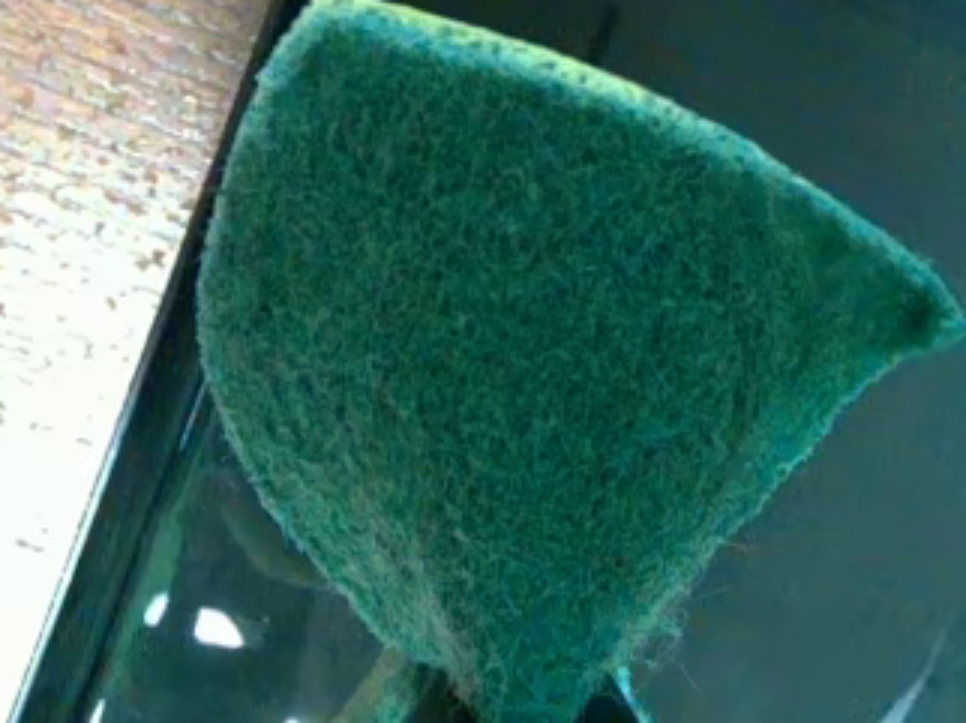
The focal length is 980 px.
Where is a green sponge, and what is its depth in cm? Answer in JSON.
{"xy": [556, 316], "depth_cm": 8.3}
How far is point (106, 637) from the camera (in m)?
0.163
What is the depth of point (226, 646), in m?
0.168
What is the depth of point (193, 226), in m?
0.150
